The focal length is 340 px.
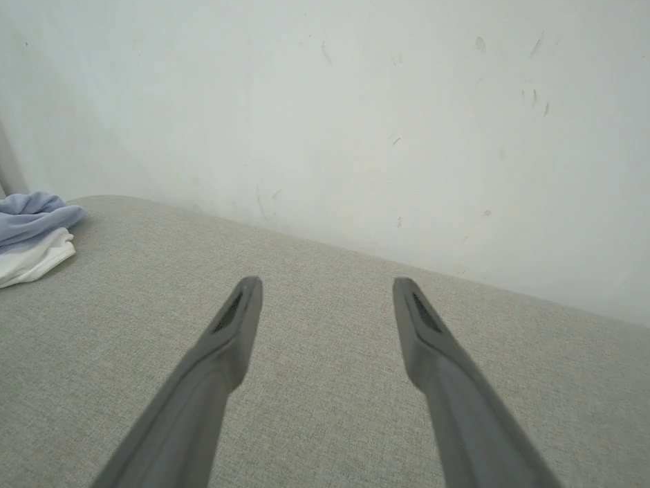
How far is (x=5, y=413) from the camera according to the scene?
228 millimetres

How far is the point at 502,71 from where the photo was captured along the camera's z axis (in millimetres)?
411

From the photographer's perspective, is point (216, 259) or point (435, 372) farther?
point (216, 259)

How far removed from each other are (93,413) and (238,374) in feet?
0.710

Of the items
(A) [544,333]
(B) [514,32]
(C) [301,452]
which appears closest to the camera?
(C) [301,452]

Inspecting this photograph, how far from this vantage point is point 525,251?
51.3cm

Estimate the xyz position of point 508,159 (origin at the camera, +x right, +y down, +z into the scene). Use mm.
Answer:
(249, -115, 458)

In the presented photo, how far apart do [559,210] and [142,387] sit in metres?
0.532

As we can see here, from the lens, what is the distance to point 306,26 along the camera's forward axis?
466 mm

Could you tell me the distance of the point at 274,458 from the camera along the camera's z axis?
214 mm

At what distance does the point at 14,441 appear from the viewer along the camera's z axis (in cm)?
21.5

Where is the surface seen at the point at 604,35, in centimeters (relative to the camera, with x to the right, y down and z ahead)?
(30.9, -23.1, 35.9)

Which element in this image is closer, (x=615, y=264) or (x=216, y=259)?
(x=216, y=259)

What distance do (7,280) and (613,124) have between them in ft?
2.263

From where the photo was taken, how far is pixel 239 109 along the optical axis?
1.857 feet

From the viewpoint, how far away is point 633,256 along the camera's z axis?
46.0 cm

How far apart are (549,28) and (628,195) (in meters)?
0.236

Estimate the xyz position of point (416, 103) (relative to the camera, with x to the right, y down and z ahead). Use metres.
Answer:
(0.125, -0.193, 0.465)

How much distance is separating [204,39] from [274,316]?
462 millimetres

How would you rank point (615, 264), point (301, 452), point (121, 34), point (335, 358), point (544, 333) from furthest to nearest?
point (121, 34), point (615, 264), point (544, 333), point (335, 358), point (301, 452)

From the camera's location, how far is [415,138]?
48.9cm

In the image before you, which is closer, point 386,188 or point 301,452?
point 301,452

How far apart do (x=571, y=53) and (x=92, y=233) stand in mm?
623
